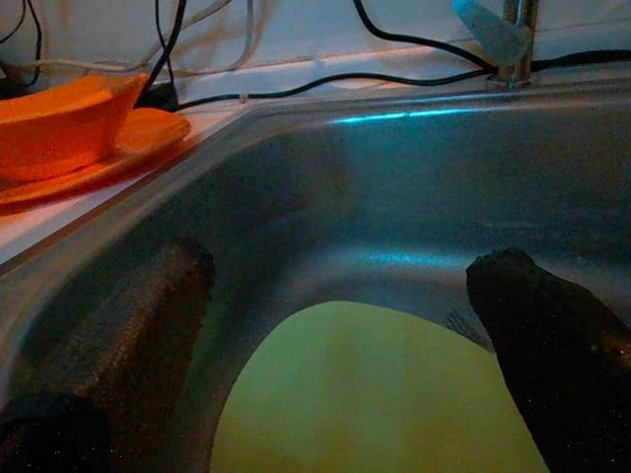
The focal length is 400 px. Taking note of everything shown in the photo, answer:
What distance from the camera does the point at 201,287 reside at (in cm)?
9.0

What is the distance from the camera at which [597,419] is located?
0.198 ft

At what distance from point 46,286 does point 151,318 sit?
16.5cm

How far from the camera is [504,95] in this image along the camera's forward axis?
13.34 inches

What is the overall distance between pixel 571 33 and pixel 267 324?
379mm

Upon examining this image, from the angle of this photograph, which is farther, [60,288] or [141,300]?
[60,288]

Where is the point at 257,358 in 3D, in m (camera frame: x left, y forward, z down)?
(0.044, 0.325, 0.107)

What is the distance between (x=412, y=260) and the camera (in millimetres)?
401

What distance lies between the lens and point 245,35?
0.465 meters

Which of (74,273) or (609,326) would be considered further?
(74,273)

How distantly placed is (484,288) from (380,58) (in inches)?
15.10

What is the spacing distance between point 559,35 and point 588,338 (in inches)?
15.60

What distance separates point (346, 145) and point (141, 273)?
1.057 ft

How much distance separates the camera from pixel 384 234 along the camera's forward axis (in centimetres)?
40.9

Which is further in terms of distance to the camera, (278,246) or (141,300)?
(278,246)

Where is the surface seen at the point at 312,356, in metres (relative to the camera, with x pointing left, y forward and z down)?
(0.000, 0.318, 0.103)

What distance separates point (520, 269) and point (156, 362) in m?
0.074

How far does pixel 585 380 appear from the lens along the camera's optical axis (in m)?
0.063

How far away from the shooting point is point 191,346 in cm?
8.4

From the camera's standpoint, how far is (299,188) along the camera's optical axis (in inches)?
15.28

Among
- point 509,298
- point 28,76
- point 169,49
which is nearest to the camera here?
point 509,298

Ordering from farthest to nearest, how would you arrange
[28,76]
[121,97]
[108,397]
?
[28,76] → [121,97] → [108,397]

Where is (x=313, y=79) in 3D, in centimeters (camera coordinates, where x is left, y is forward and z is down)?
(-0.2, 45.9, -17.3)
